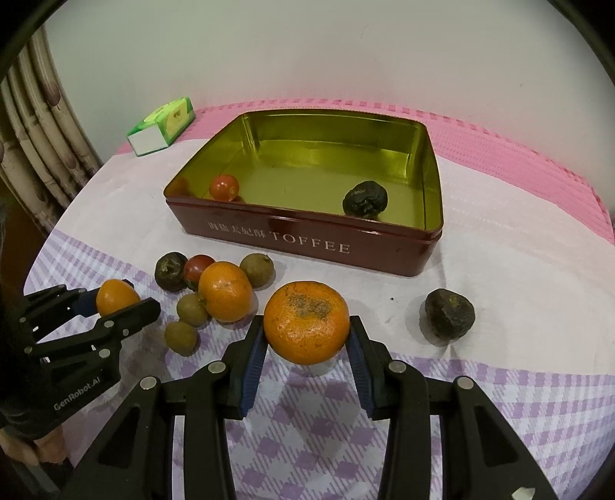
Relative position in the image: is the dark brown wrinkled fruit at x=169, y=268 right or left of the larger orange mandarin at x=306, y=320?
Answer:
left
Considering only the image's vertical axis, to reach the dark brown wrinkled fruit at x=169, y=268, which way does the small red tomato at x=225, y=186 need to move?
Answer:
down
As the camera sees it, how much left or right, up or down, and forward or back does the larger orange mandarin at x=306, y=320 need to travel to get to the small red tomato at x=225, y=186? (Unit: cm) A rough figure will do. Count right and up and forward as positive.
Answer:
-8, 10, 12
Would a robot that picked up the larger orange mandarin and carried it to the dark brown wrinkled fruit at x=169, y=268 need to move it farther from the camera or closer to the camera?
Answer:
farther
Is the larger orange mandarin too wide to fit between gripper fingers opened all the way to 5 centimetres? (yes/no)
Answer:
no
